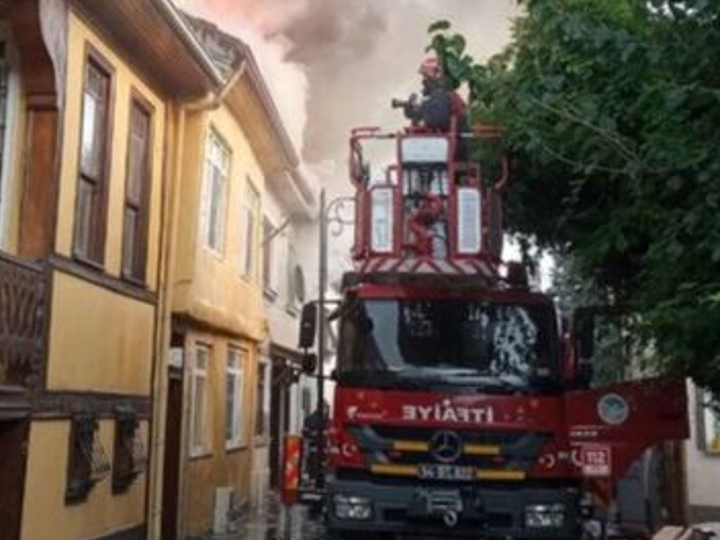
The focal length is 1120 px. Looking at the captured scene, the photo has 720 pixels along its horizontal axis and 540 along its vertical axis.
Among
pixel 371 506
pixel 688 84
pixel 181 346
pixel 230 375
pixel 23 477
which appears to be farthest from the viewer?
pixel 230 375

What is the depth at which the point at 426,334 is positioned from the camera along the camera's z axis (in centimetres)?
1172

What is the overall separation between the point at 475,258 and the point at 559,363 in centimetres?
138

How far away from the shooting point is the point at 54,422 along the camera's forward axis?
10189 millimetres

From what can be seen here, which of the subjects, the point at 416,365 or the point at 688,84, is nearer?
the point at 688,84

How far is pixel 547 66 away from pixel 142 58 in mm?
5351

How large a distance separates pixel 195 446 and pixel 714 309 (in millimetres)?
9659

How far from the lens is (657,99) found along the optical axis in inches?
315

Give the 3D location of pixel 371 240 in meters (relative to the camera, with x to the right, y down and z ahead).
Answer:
(0.11, -0.32, 11.99)

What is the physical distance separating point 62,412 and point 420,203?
4158mm

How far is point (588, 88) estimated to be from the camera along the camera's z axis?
8.85m

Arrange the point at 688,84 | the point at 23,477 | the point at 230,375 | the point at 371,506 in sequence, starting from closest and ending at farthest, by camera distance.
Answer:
the point at 688,84 → the point at 23,477 → the point at 371,506 → the point at 230,375

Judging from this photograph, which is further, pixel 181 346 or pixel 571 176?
pixel 181 346

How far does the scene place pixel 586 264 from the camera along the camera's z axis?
33.0 feet

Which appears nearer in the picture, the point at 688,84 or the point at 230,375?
the point at 688,84

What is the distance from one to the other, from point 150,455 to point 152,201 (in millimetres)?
3043

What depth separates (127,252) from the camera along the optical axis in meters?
12.8

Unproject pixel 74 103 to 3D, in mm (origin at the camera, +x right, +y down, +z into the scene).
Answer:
(-2745, -1602, 10552)

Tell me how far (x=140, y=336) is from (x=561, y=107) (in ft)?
21.5

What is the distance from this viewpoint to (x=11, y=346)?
8.97 m

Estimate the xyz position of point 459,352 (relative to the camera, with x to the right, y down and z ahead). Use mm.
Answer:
(997, 839, 11662)

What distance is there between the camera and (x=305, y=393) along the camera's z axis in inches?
1177

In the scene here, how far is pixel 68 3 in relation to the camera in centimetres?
1030
